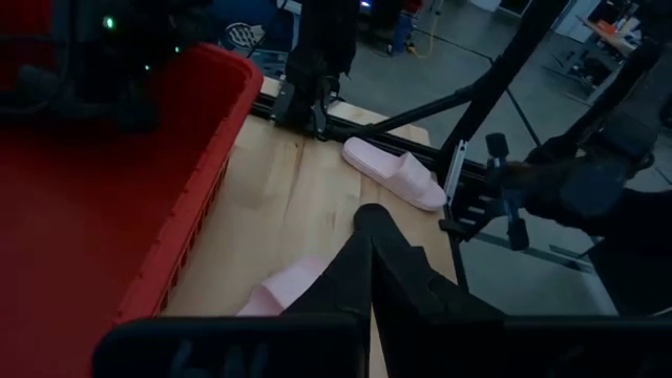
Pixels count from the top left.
farther target (the point at 579,245, the point at 536,64):
the point at 536,64
closer: the point at 249,285 or the point at 534,237:
the point at 249,285
spatial distance the point at 534,237 to the point at 407,274:
2.55 m
distance from camera to the point at 168,172:
0.57 m
Euclidean distance the point at 536,64 to the point at 168,172:
6.18 m
the point at 592,252 distance from viewpoint:
2.20 m
